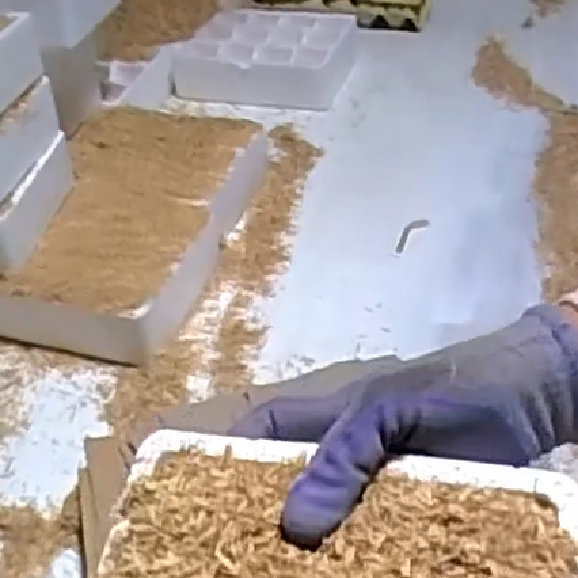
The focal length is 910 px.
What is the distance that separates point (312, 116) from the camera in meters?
1.251

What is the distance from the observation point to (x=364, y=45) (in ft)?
4.440

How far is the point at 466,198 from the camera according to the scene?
3.532 feet

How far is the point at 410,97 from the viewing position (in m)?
1.288

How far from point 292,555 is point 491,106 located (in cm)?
100.2

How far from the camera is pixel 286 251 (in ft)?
3.366

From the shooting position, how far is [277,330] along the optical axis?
936 mm

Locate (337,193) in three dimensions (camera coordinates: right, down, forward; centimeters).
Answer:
(6.0, -11.9, 112.5)

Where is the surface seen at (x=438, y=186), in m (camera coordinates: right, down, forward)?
(0.179, -0.123, 1.089)

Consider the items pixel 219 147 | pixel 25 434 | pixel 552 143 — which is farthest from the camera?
pixel 552 143

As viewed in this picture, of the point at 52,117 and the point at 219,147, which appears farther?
the point at 219,147

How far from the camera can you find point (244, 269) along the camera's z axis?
1.011 meters

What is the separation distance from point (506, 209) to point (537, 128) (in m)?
0.202

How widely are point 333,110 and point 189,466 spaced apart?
92.7 cm

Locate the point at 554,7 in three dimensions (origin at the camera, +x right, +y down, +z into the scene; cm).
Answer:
(43.8, -46.4, 147.6)

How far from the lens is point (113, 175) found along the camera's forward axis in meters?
1.020

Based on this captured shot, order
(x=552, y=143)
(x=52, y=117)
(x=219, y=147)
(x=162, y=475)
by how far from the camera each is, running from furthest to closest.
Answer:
(x=552, y=143) → (x=219, y=147) → (x=52, y=117) → (x=162, y=475)

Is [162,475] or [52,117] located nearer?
[162,475]

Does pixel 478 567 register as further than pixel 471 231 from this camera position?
No

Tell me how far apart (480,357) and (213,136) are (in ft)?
2.389

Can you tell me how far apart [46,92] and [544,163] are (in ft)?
1.976

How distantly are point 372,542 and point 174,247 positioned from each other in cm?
61.4

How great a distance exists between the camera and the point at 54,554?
2.480ft
